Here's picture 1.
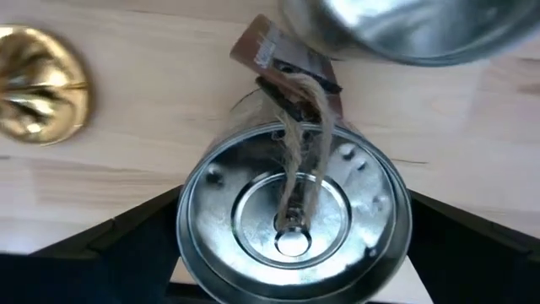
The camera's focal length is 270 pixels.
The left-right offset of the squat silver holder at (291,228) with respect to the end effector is 0.3 cm left.
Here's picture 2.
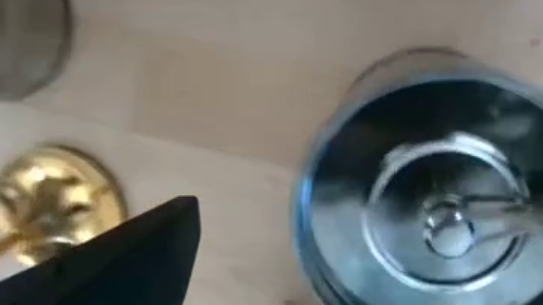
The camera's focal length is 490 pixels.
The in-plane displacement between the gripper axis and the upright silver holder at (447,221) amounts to 1.7 cm right and 0.4 cm down.
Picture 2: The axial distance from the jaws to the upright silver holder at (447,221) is 0.6 cm.
